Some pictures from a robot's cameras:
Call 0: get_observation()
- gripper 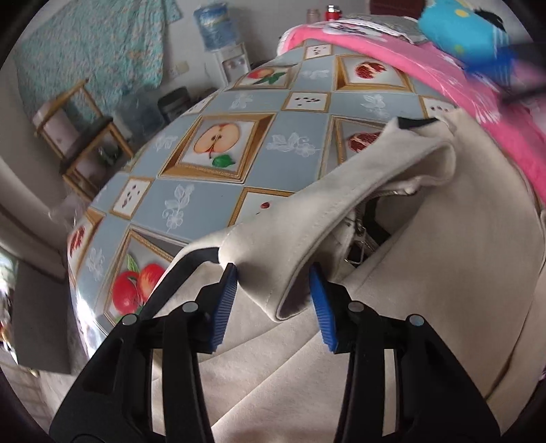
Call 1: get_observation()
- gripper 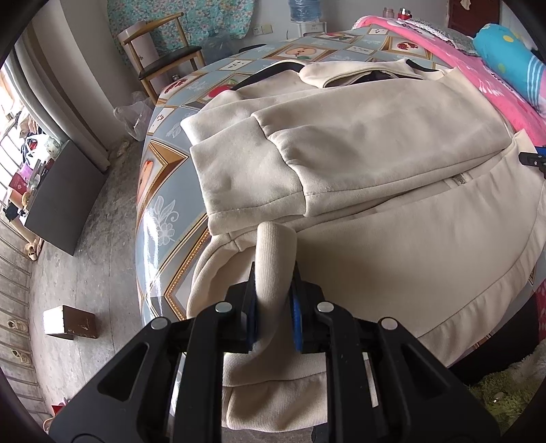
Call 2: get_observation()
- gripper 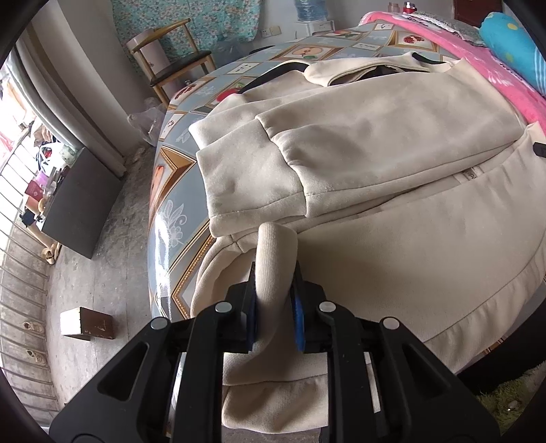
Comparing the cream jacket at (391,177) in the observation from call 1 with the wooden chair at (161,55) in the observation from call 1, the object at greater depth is the wooden chair.
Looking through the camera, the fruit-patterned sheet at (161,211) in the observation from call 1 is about 187 millimeters away.
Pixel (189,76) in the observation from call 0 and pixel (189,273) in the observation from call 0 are 1768 millimeters apart.
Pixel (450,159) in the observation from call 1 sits 134 millimeters from the camera.
